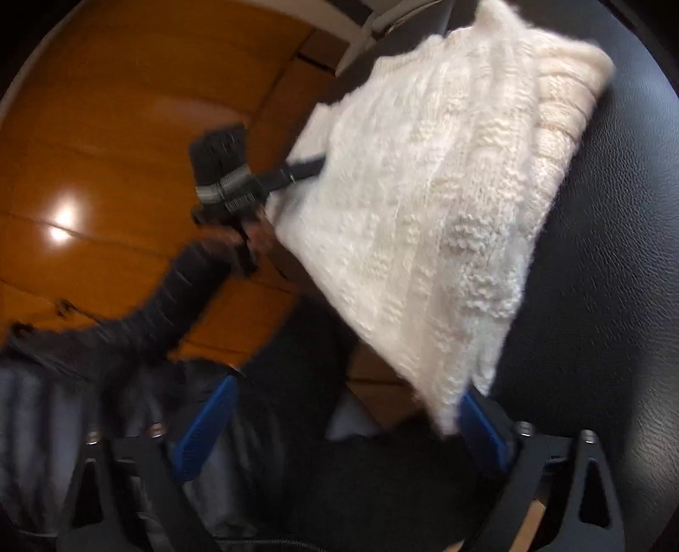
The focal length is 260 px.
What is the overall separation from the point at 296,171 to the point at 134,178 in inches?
45.42

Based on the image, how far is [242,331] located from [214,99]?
1205 millimetres

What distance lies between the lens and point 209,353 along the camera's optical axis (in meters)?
1.247

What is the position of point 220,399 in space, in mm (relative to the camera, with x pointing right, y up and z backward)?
(-47, -40, -91)

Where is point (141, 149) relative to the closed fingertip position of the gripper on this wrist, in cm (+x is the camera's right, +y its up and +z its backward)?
(-91.3, 72.9, -67.6)

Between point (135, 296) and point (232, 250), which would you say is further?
point (135, 296)

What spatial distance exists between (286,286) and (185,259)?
1019 mm

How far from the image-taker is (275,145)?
1076 mm

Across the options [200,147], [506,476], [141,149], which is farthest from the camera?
[141,149]

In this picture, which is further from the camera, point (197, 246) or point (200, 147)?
point (197, 246)

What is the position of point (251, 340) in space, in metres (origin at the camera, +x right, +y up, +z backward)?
(-0.466, -0.223, -1.344)

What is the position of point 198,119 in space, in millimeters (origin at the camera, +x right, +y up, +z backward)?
(-654, 838, -882)

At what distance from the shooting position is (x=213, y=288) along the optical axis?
35.0 centimetres

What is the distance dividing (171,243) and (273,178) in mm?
1060

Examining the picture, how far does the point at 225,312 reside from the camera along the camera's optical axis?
48.91 inches

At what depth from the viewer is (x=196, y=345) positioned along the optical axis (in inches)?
47.48

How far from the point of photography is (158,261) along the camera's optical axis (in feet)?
3.342

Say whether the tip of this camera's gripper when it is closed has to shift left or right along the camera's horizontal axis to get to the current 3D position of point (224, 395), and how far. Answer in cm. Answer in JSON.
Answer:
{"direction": "left", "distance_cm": 4.8}

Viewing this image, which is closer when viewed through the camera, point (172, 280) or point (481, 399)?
point (481, 399)

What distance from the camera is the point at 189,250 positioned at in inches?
12.66

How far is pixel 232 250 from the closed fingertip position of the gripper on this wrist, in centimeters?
23.2

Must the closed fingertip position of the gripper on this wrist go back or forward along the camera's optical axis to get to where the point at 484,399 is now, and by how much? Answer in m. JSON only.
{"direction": "back", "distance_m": 0.046}

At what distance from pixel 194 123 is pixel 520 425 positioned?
1.393 m

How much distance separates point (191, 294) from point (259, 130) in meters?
1.062

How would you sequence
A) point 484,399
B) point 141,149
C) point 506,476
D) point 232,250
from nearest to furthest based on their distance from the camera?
1. point 506,476
2. point 484,399
3. point 232,250
4. point 141,149

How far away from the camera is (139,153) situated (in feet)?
2.638

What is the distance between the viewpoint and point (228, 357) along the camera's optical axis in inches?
51.65
